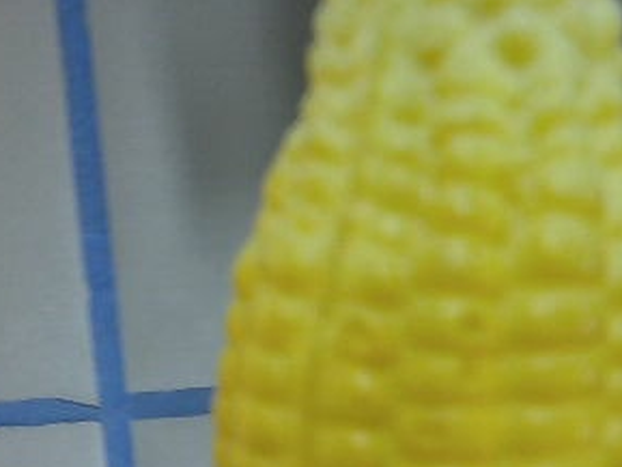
* **far object the spot at pixel (35,63) vs the spot at pixel (588,386):** the spot at pixel (35,63)
* **estimated 3D distance, the spot at pixel (444,239) to the spot at pixel (211,158):** 23.5 cm
* **direct distance the spot at pixel (444,130)–the spot at pixel (412,175):** 0.5 cm
* **estimated depth of the spot at pixel (444,130):** 9.6 cm
* **depth of the spot at pixel (211,158):** 32.3 cm
* **estimated depth of the spot at pixel (444,239):** 9.4 cm
* **the spot at pixel (412,175) camera depth:** 9.6 cm
